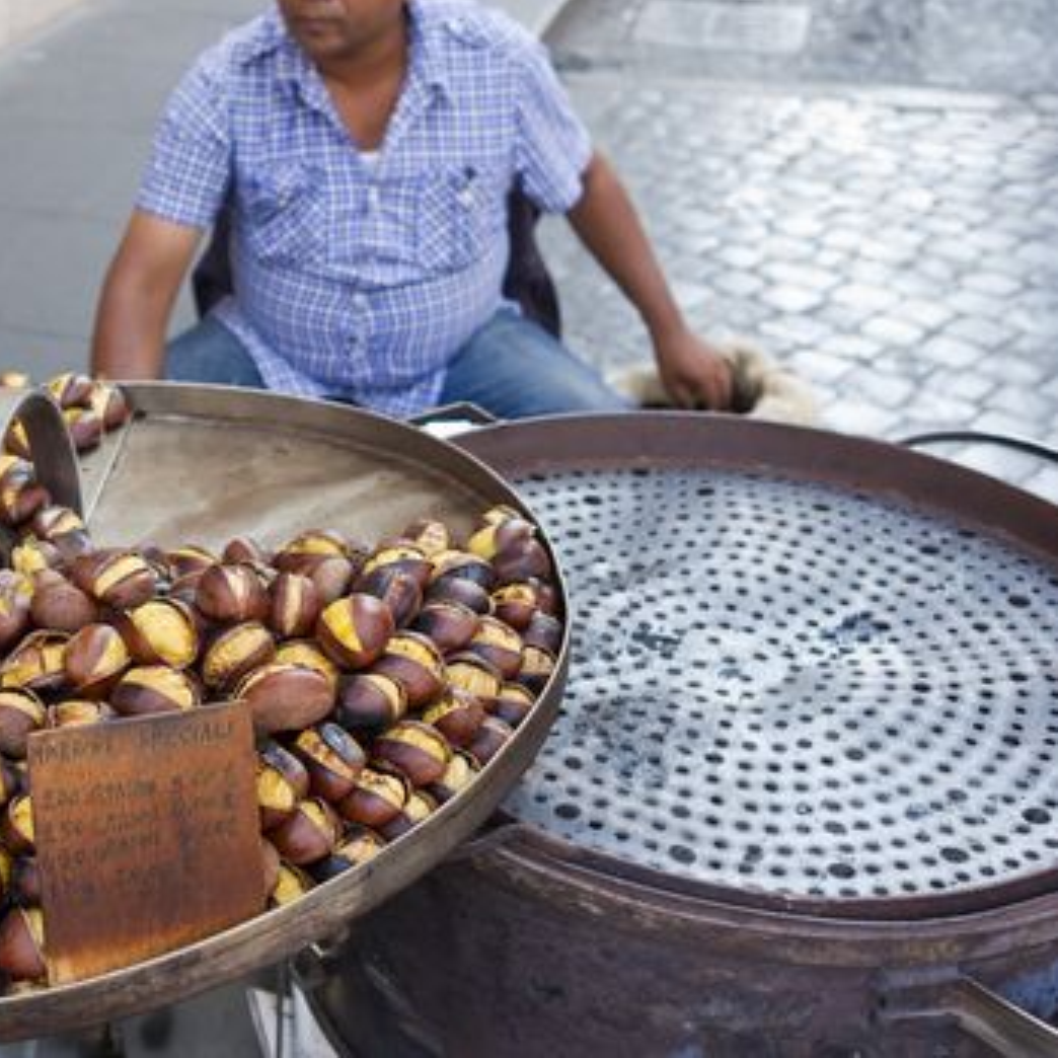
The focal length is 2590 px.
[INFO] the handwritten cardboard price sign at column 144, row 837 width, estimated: 120 millimeters
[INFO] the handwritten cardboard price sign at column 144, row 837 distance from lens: 1191 millimeters
